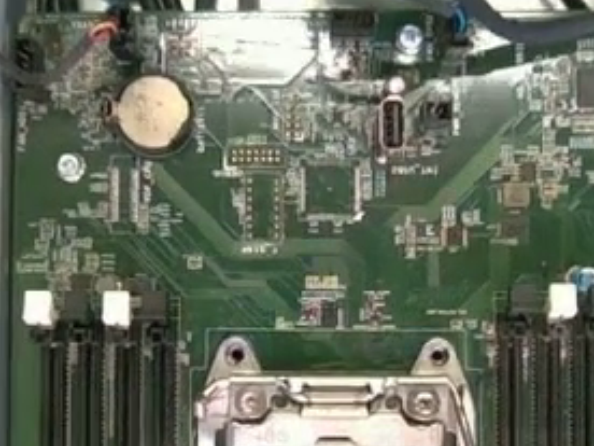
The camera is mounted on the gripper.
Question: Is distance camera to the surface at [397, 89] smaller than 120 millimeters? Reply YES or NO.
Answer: NO

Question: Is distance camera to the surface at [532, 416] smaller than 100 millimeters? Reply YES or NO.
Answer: NO

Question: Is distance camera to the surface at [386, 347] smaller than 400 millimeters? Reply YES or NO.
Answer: YES

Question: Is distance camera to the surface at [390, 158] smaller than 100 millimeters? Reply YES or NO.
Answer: NO

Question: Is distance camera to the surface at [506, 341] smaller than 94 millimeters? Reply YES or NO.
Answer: NO

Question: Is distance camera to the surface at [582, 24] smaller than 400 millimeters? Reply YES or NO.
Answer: YES

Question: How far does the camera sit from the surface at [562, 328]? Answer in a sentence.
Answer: Along the camera's viewing axis, the surface at [562, 328] is 226 millimeters out.

